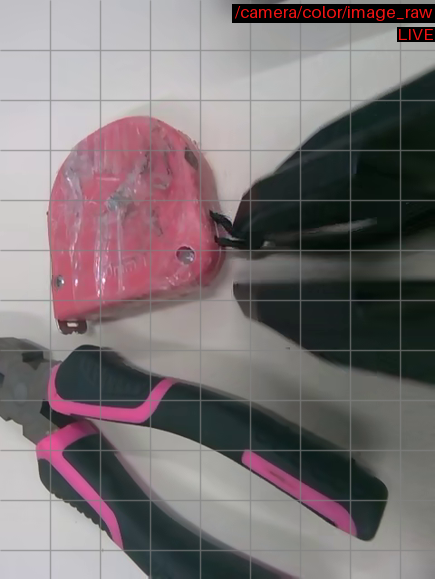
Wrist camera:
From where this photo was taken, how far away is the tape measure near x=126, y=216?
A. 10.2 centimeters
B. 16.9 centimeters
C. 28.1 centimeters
A.
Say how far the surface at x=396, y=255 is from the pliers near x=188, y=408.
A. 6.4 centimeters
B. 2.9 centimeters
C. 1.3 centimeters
A.
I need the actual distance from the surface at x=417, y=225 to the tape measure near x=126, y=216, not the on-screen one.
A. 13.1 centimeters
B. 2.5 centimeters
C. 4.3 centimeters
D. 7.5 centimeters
D.
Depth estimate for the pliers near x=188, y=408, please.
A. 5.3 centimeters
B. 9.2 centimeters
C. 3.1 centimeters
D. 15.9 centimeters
B.
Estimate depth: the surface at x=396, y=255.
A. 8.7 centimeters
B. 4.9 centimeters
A.
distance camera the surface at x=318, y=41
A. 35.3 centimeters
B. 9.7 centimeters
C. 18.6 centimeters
B.
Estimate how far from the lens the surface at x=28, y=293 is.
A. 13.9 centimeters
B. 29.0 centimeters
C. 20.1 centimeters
A.
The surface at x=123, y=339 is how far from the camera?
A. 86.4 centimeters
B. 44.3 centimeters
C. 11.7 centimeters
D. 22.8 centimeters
C.
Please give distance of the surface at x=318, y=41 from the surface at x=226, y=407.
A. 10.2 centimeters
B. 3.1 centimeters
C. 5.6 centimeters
A.
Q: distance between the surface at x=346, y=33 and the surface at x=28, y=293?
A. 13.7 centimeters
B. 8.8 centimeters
A.
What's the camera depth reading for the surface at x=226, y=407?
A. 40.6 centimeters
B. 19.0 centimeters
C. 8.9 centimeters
C.
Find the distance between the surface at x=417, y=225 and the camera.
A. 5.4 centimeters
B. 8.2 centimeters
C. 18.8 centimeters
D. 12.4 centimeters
B.
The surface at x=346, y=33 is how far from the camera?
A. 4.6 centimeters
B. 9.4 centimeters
B.
